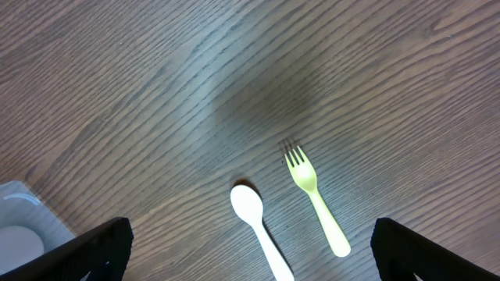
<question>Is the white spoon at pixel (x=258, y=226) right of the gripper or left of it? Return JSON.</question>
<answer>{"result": "right"}</answer>
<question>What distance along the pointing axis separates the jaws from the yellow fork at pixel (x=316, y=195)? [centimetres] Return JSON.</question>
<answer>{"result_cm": 16.5}</answer>
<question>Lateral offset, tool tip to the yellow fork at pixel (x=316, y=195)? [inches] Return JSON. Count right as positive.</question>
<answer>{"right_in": 3.1}</answer>
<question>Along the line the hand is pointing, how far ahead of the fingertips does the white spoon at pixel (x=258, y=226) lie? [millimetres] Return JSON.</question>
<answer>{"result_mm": 160}</answer>
